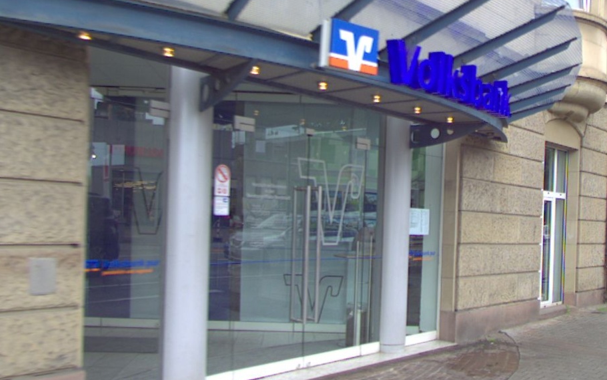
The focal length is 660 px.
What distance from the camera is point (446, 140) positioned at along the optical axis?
8070 millimetres

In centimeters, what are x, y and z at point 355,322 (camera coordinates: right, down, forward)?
(59, 143, 731)

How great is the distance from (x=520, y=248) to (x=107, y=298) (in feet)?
18.1

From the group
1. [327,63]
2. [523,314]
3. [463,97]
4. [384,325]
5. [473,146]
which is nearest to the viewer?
[327,63]

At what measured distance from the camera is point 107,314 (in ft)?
27.7

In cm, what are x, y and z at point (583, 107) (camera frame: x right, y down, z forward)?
(426, -120, 995)

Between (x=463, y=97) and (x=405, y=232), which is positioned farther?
(x=405, y=232)

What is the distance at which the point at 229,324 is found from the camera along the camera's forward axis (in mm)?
8236

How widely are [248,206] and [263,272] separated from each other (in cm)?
82

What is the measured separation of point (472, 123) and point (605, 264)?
6.07m

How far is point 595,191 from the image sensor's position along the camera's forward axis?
11.0 metres

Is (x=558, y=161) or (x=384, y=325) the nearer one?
(x=384, y=325)

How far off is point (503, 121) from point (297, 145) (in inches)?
101

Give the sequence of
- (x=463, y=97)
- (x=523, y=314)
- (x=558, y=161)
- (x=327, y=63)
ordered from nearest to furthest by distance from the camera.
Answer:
(x=327, y=63) < (x=463, y=97) < (x=523, y=314) < (x=558, y=161)

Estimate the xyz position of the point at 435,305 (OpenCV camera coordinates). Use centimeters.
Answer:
(165, 138, 808)

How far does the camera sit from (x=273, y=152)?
8524 millimetres

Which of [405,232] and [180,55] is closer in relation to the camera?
[180,55]

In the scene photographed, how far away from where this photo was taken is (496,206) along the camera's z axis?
8.42 metres

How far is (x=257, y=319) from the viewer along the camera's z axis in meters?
8.24

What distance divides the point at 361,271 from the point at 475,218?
157 centimetres

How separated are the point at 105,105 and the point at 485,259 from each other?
5.16m

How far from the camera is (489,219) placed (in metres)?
8.29

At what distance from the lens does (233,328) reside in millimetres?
8205
